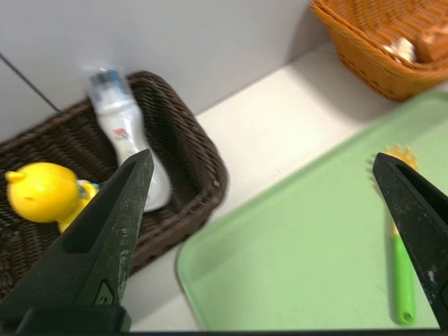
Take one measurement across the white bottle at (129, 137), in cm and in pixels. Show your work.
Physical size ≈ 15.2 cm
Edge pixels: (97, 70), (163, 206)
Apparent size = √((163 - 97)² + (206 - 70)²) = 151 px
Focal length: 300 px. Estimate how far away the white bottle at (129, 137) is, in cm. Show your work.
Distance = focal length · physical size / apparent size = 300 · 15.2 / 151 = 30.2 cm
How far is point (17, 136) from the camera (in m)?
0.32
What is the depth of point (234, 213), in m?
0.34
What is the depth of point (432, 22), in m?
0.43
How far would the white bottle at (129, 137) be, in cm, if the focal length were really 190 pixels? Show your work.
Distance = focal length · physical size / apparent size = 190 · 15.2 / 151 = 19.1 cm
